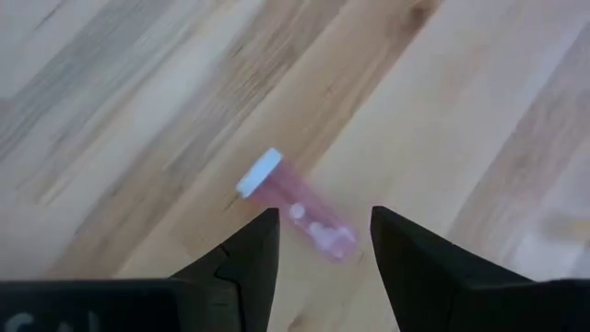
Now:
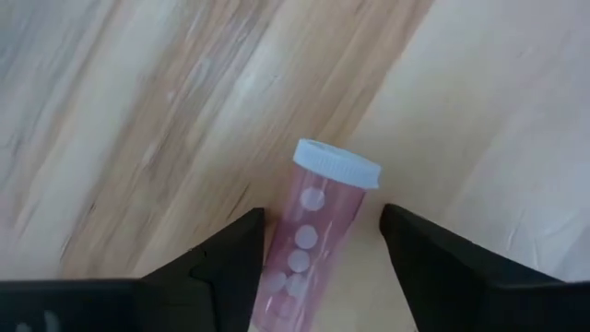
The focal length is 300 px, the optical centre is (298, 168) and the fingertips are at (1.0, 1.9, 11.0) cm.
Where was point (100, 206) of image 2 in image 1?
[122, 192]
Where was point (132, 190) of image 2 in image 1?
[153, 182]
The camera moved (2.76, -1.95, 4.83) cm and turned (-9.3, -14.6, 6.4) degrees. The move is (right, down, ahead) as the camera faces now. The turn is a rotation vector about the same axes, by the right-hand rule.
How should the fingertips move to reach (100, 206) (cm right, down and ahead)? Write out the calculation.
In image 1: (122, 192)
Lens distortion: small
With the camera's turn undone = (122, 192) rotated by (9.3, 14.6, -6.4) degrees = (214, 157)
Disparity in x = 214 - 100 = 114 px
Pixels from centre = 214 - 298 = -84 px
Depth = (focal length · move right - pixels from centre · move ahead) / disparity = (300 · 2.76 - (-84) · 4.83) / 114 = (828 - (-405.72)) / 114 = 1233.72 / 114 = 10.8 cm
Right of the camera = (x - centre x) · depth / focal length = (100 - 298) · 10.8 / 300 = -7.1 cm
Down from the camera = (y - centre y) · depth / focal length = (206 - 168) · 10.8 / 300 = 1.4 cm
From the fingertips = (right, down, depth) - fingertips = (-7.1, 1.4, 10.8) - (1.0, 1.9, 11.0) = (-8.1, -0.5, -0.2) cm
Between the fingers? no
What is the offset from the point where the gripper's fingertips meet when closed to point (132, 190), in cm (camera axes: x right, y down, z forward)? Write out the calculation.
In image 1: (153, 182)
Lens distortion: small
With the camera's turn undone = (153, 182) rotated by (9.3, 14.6, -6.4) degrees = (238, 145)
Disparity in x = 238 - 132 = 106 px
Pixels from centre = 238 - 298 = -60 px
Depth = (focal length · move right - pixels from centre · move ahead) / disparity = (300 · 2.76 - (-60) · 4.83) / 106 = (828 - (-289.8)) / 106 = 1117.8 / 106 = 10.5 cm
Right of the camera = (x - centre x) · depth / focal length = (132 - 298) · 10.5 / 300 = -5.8 cm
Down from the camera = (y - centre y) · depth / focal length = (190 - 168) · 10.5 / 300 = 0.8 cm
From the fingertips = (right, down, depth) - fingertips = (-5.8, 0.8, 10.5) - (1.0, 1.9, 11.0) = (-6.8, -1.1, -0.5) cm
Between the fingers? no
